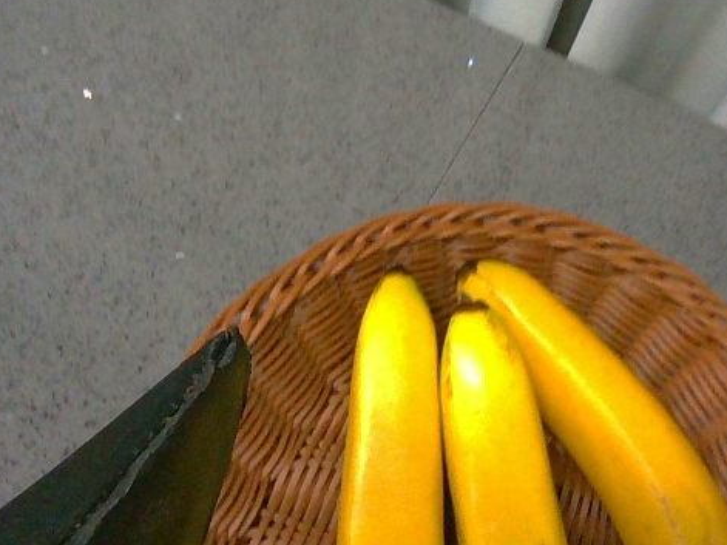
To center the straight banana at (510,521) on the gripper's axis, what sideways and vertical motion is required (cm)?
1.8 right, then 11.4 down
